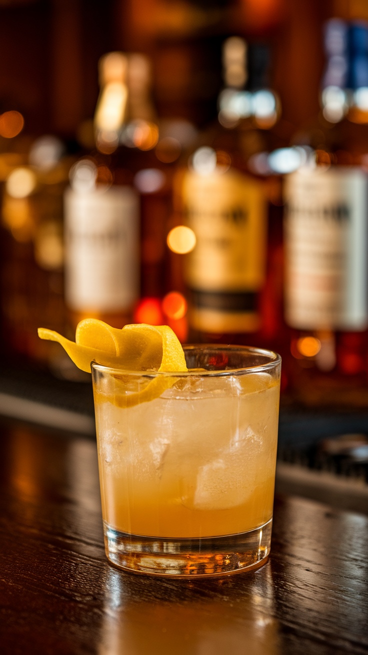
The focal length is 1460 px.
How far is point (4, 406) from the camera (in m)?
1.188
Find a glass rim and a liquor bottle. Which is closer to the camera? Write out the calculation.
Glass rim: at (203, 373), depth: about 64.4 cm
Liquor bottle: at (229, 209), depth: about 123.0 cm
Depths: 64.4 < 123.0
Closer: glass rim
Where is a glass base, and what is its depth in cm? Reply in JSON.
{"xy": [189, 552], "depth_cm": 65.7}
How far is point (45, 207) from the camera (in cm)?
147.2
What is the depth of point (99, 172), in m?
1.362
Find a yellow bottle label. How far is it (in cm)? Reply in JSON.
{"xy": [225, 249], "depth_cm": 123.5}
